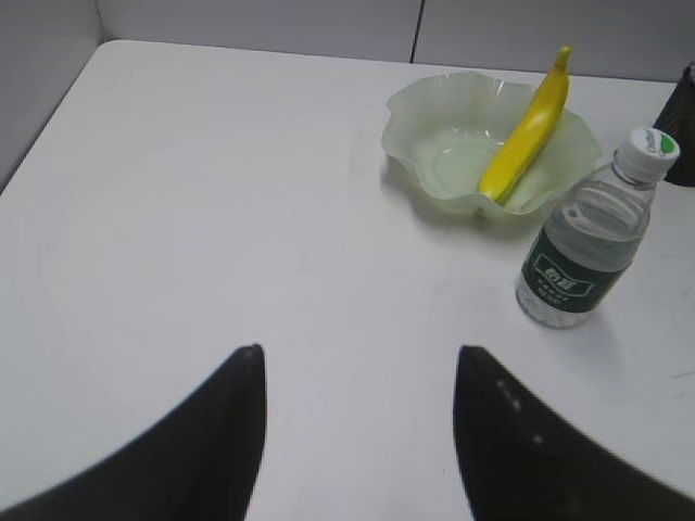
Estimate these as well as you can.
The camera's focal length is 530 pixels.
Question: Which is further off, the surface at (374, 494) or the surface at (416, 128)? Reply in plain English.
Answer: Of the surface at (374, 494) and the surface at (416, 128), the one sitting further away is the surface at (416, 128).

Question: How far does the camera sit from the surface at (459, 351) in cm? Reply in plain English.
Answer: Relative to the camera, the surface at (459, 351) sits at a depth of 40.3cm.

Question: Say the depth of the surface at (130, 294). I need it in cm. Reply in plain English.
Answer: Looking through the camera, the surface at (130, 294) is about 42.0cm away.

